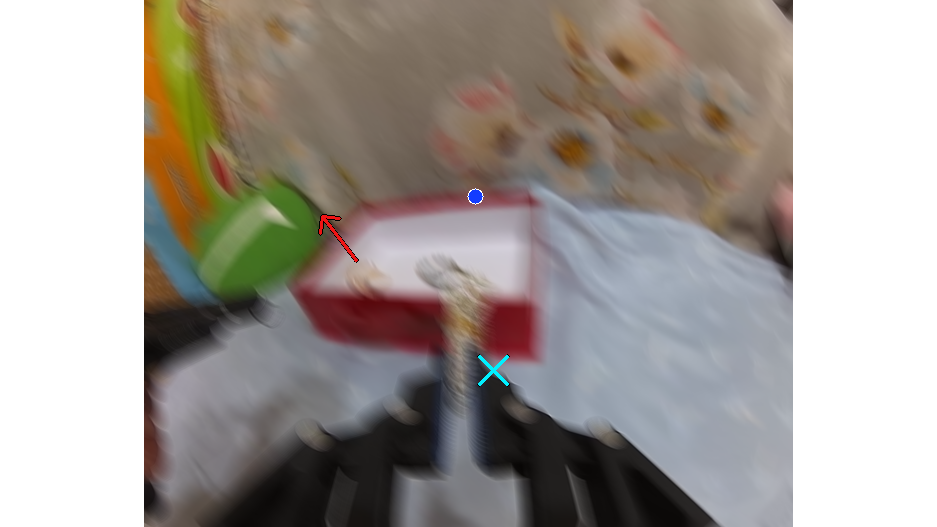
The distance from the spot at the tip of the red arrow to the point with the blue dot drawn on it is 43.6 cm.
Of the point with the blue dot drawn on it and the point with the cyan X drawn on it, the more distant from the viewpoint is the point with the blue dot drawn on it.
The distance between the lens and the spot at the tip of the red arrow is 66.5 cm.
